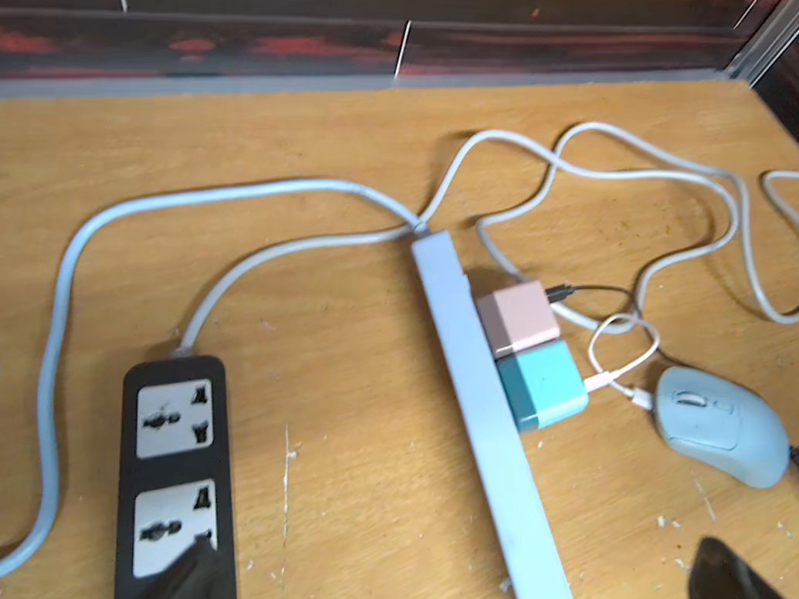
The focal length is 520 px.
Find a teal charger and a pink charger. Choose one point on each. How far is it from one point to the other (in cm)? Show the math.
Teal charger: pixel (542, 381), depth ≈ 30.1 cm
Pink charger: pixel (520, 323), depth ≈ 31.8 cm
Gap in the image plane ≈ 3.2 cm
Depth gap = 31.8 − 30.1 = 1.7 cm
Distance = √(gap in the image plane² + depth gap²) = √(3.2² + 1.7²) = 3.6 cm
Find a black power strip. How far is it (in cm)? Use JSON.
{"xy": [174, 434], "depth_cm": 25.6}
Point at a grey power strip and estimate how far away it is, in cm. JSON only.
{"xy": [496, 441], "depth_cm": 28.8}
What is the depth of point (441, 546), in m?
0.29
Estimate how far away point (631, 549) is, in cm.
32.5
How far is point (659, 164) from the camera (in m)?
0.53
